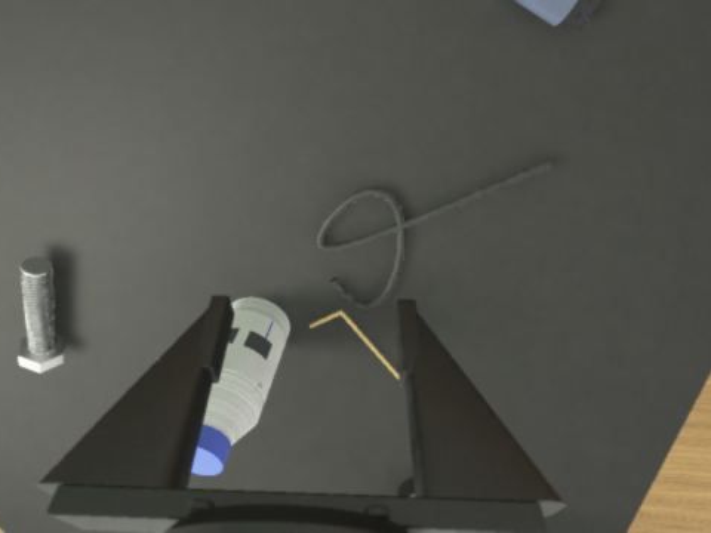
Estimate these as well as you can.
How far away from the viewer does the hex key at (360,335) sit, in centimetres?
About 30.5 cm

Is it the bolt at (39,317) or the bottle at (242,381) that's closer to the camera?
The bottle

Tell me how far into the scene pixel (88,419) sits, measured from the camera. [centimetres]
About 43.5 cm

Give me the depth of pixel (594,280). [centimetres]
About 25.8 cm

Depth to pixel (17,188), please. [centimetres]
About 26.9 cm

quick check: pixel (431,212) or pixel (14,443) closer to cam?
Pixel (431,212)

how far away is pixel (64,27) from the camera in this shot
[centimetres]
About 20.7 cm

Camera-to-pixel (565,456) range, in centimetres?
About 36.2 cm

